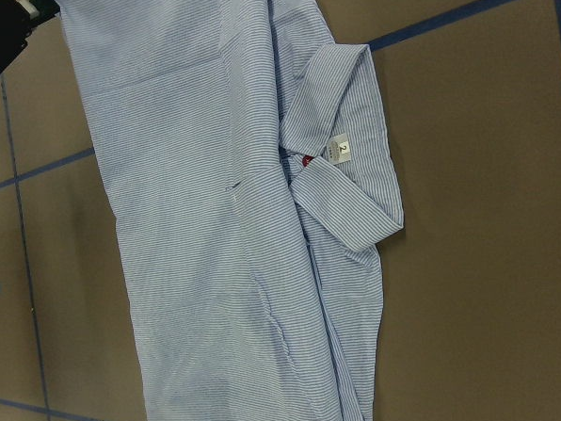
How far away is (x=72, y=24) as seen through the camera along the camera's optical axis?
1.834 ft

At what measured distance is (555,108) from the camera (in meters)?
0.309

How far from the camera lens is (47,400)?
70.8 cm

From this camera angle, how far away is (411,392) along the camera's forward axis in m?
0.375

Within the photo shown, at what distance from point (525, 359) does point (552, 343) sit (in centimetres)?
2.3

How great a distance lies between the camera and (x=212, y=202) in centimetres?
48.3

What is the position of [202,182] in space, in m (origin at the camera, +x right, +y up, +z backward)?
(-0.087, 0.032, -0.491)

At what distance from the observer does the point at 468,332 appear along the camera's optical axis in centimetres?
34.7

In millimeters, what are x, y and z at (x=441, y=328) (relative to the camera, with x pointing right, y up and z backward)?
(134, -98, -358)

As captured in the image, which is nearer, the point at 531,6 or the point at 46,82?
the point at 531,6

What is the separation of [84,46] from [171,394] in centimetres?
45.0

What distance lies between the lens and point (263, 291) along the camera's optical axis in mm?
438

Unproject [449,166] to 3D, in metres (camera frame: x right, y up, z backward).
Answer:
(0.136, 0.036, -0.350)

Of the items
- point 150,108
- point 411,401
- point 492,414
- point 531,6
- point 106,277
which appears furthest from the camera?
point 106,277

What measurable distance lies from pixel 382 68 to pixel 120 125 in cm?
34.8

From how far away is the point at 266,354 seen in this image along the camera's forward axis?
0.451 meters

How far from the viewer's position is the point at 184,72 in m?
0.504

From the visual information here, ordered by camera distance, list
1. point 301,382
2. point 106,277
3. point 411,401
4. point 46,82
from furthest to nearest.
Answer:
point 46,82, point 106,277, point 301,382, point 411,401

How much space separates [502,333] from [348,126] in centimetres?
21.1

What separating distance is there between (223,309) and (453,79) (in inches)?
12.71

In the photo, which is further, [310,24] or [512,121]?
[310,24]

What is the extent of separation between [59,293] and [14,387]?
24.7 cm

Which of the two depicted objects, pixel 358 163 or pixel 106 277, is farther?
pixel 106 277
